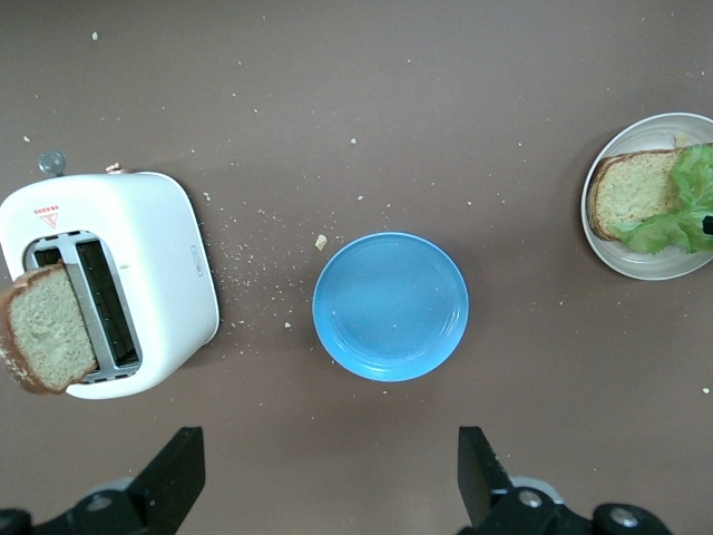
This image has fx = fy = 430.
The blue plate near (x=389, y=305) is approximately 20 cm in width.
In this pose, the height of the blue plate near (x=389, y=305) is 2 cm.
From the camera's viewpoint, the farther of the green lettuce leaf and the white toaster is the green lettuce leaf.
